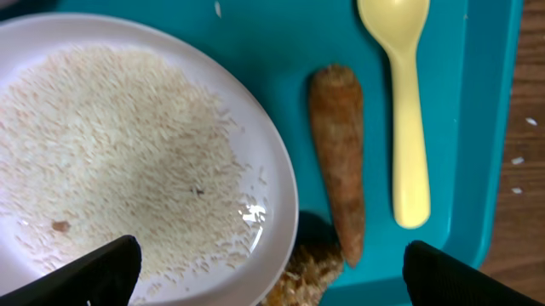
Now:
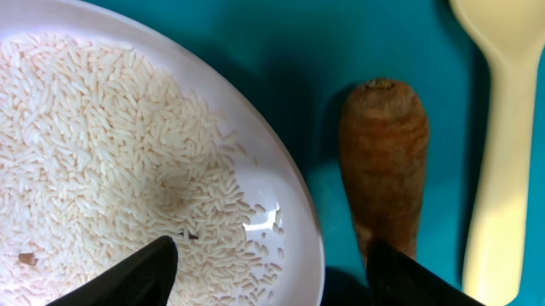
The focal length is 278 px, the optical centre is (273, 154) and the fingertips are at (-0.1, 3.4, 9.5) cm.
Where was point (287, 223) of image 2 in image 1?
[269, 174]
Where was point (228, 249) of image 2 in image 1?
[226, 202]
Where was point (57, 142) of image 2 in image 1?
[94, 124]
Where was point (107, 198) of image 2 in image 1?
[134, 165]
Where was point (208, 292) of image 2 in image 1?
[210, 240]
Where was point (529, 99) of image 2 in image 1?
[414, 77]
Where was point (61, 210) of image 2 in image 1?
[95, 179]
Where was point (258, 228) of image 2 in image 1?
[248, 182]
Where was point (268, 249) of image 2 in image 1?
[256, 199]
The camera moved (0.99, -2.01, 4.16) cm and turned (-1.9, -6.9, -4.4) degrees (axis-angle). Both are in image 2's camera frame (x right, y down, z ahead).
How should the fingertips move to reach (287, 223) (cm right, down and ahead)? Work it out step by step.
Match in image 1: (269, 174)
Lens distortion: small
With the camera's turn undone = (269, 174) rotated by (1.9, 6.9, 4.4) degrees = (301, 166)
Disparity in y = 166 - 223 = -57 px
Pixels from centre = 166 - 154 = 12 px
Depth = (focal length * move down - pixels from centre * move ahead) / disparity = (278 * (-2.01) - 12 * 4.16) / (-57) = (-558.78 - 49.92) / (-57) = -608.7 / (-57) = 10.7 cm
Right of the camera = (x - centre x) * depth / focal length = (287 - 273) * 10.7 / 278 = 0.5 cm
Down from the camera = (y - centre y) * depth / focal length = (223 - 154) * 10.7 / 278 = 2.7 cm
From the fingertips = (right, down, depth) - fingertips = (0.5, 2.7, 10.7) - (-0.1, 3.4, 9.5) = (0.6, -0.7, 1.2) cm
Between the fingers? maybe
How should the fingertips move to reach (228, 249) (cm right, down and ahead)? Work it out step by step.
Match in image 1: (226, 202)
Lens distortion: small
With the camera's turn undone = (226, 202) rotated by (1.9, 6.9, 4.4) degrees = (257, 190)
Disparity in y = 190 - 249 = -59 px
Pixels from centre = 190 - 154 = 36 px
Depth = (focal length * move down - pixels from centre * move ahead) / disparity = (278 * (-2.01) - 36 * 4.16) / (-59) = (-558.78 - 149.76) / (-59) = -708.54 / (-59) = 12.0 cm
Right of the camera = (x - centre x) * depth / focal length = (228 - 273) * 12.0 / 278 = -1.9 cm
Down from the camera = (y - centre y) * depth / focal length = (249 - 154) * 12.0 / 278 = 4.1 cm
From the fingertips = (right, down, depth) - fingertips = (-1.9, 4.1, 12.0) - (-0.1, 3.4, 9.5) = (-1.8, 0.7, 2.5) cm
Between the fingers? no
